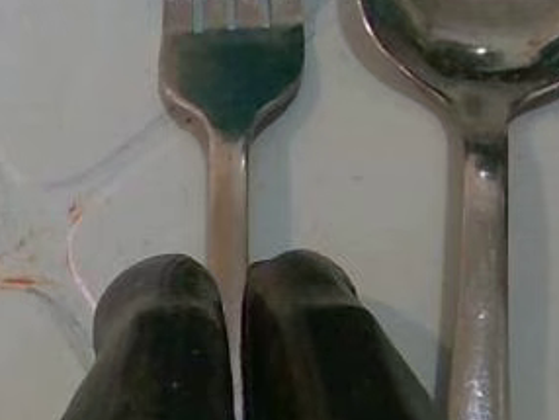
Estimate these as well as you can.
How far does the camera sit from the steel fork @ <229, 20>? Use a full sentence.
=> Looking through the camera, the steel fork @ <229, 20> is about 13.2 cm away.
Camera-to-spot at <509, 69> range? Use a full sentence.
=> The spot at <509, 69> has a depth from the camera of 12.3 cm.
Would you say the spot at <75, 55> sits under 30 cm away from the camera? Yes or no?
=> yes
